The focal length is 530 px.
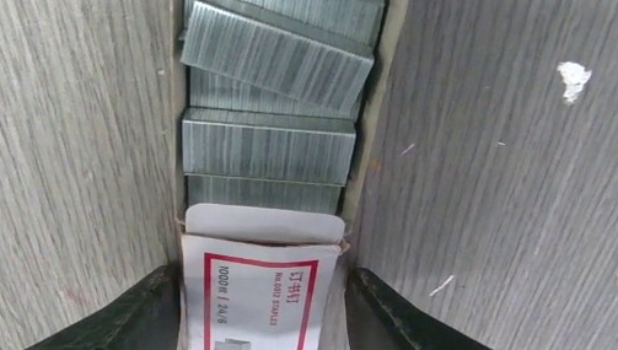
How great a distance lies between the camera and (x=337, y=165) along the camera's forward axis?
0.111 m

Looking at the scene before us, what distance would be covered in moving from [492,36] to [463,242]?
5.6cm

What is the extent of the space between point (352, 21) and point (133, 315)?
0.069 m

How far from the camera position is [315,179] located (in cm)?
11.3

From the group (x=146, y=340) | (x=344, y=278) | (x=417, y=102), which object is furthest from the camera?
(x=344, y=278)

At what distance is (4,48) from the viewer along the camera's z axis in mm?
107

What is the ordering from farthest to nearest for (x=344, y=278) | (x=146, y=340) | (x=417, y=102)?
1. (x=344, y=278)
2. (x=417, y=102)
3. (x=146, y=340)

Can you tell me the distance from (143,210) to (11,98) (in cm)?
4.0

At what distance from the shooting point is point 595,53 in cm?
11.7

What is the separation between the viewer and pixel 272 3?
9.8cm

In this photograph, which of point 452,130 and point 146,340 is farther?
point 452,130

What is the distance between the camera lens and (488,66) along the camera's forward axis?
0.117 metres

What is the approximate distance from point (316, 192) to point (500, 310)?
8.2 centimetres

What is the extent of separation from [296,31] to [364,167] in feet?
0.107

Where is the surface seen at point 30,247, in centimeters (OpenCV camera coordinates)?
(-7.5, 1.9, 13.7)

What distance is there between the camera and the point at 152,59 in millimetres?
111

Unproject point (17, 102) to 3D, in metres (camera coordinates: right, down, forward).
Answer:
(-0.064, -0.016, 0.114)

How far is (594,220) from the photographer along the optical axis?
144 millimetres

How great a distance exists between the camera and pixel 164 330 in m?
0.116

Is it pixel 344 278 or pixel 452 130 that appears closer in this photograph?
pixel 452 130

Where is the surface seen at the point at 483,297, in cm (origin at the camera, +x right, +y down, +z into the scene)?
(5.1, 3.6, 15.8)

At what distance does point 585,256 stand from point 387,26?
0.093 m
